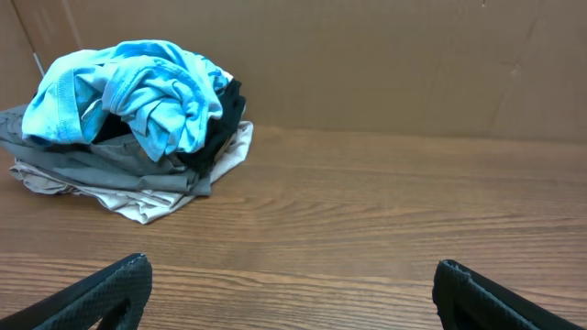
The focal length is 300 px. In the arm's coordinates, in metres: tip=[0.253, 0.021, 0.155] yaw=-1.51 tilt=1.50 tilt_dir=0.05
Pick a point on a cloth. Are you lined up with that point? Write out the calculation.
Cloth: pixel (141, 81)
Where the gripper would land, going straight down: below the image
Offset right in the image: about -0.164 m
Offset up in the image: about 0.257 m
Image right, in the arm's axes = (cos(yaw), sin(yaw)) = (cos(-1.51), sin(-1.51)) = (0.061, -0.998)
Image up, in the arm's axes = (-sin(yaw), cos(yaw)) = (0.998, 0.061)
Move = offset right * image right + offset up * image up = -0.164 * (0.061, -0.998) + 0.257 * (0.998, 0.061) = (0.246, 0.179) m
Goal = tip + move = (0.253, 0.021) + (0.246, 0.179) = (0.499, 0.200) m
Length of the move = sqrt(0.246^2 + 0.179^2) = 0.304 m
Lined up (within 0.02 m)? 0.304 >= 0.02, so no
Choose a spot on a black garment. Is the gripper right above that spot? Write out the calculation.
Black garment: pixel (223, 126)
Where the gripper would land, going straight down: below the image
Offset right in the image: about -0.092 m
Offset up in the image: about 0.317 m
Image right, in the arm's axes = (cos(yaw), sin(yaw)) = (cos(-1.51), sin(-1.51)) = (0.061, -0.998)
Image up, in the arm's axes = (-sin(yaw), cos(yaw)) = (0.998, 0.061)
Move = offset right * image right + offset up * image up = -0.092 * (0.061, -0.998) + 0.317 * (0.998, 0.061) = (0.311, 0.111) m
Goal = tip + move = (0.253, 0.021) + (0.311, 0.111) = (0.564, 0.132) m
Length of the move = sqrt(0.311^2 + 0.111^2) = 0.330 m
Lined up (within 0.02 m)? 0.330 >= 0.02, so no
